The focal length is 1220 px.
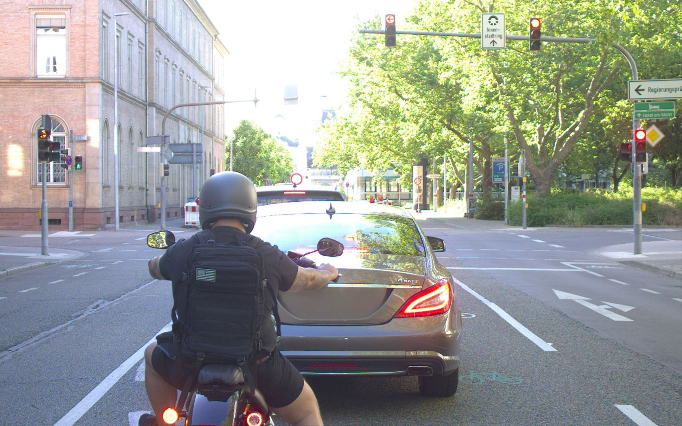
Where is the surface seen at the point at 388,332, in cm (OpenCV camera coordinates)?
(33, 81, 795)

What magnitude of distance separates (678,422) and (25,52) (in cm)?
4331

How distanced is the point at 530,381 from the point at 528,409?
1.29m

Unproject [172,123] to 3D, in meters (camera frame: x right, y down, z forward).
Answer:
(-8.74, -4.47, 63.80)

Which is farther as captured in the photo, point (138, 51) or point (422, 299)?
point (138, 51)

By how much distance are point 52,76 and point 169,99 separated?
15.3m

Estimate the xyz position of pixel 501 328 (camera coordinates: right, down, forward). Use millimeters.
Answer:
(1837, 1346, 13745)

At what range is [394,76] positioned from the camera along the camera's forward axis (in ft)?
245

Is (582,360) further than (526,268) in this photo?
No

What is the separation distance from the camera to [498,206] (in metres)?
71.4

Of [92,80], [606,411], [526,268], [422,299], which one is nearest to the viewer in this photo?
[422,299]

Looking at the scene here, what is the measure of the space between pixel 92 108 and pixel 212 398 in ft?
147

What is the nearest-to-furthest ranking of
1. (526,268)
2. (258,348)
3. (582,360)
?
(258,348)
(582,360)
(526,268)

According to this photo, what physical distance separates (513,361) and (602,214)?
141 ft

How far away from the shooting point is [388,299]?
8.00 m

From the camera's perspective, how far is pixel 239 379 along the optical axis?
4.82 metres

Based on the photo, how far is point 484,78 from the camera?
57.9 metres

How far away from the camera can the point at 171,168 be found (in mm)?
63510

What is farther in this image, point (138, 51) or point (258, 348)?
point (138, 51)

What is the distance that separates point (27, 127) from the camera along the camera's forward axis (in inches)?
1904

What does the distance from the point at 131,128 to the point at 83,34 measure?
6.48 m

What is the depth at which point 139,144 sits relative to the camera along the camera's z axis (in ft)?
181

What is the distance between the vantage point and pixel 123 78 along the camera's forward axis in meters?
51.4
